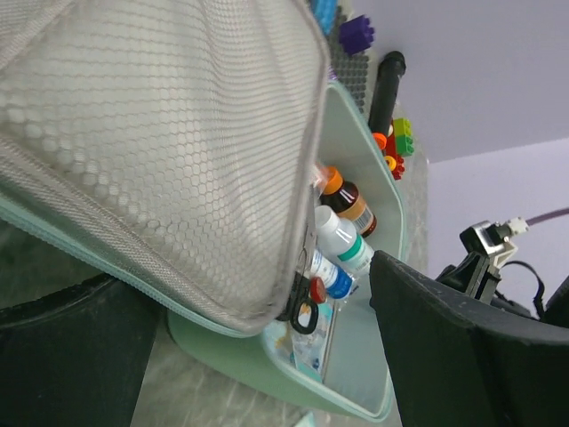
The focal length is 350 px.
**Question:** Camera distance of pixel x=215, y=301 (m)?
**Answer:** Looks like 0.139 m.

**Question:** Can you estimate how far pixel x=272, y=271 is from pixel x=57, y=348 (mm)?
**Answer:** Around 109 mm, point to point.

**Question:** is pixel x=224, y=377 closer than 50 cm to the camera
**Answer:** yep

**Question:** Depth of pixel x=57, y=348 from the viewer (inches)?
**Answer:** About 3.0 in.

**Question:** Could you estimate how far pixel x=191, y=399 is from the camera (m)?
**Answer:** Roughly 0.247 m from the viewpoint.

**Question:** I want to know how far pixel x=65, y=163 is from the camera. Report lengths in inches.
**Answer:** Somewhere near 3.7 in.

